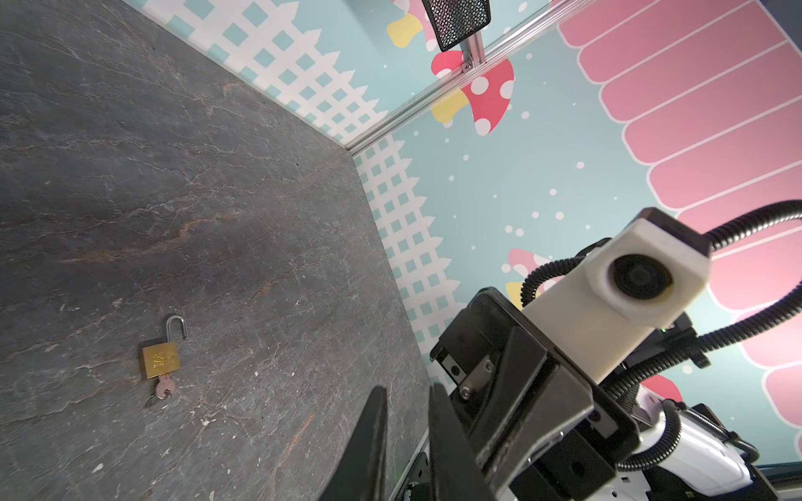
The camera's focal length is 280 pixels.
### am i left of the small key near (165, 387)
Answer yes or no.
no

### What direction, left or right, puts the gripper in line with the brass padlock? Answer in a sentence.
Measured against the claw, the brass padlock lies left.

### Project the fingertip-to-small key near (165, 387) vector onto the approach axis: how long is it? A rough figure will do. Answer in a sentence.
The approach-axis offset between the TCP and the small key near (165, 387) is 10 centimetres.

### How far must you still advance to be level with the brass padlock? A rough figure will do. Answer in a sentence.
Counting only the direction the gripper points, the brass padlock is ahead of the jaw tips by 12 centimetres.

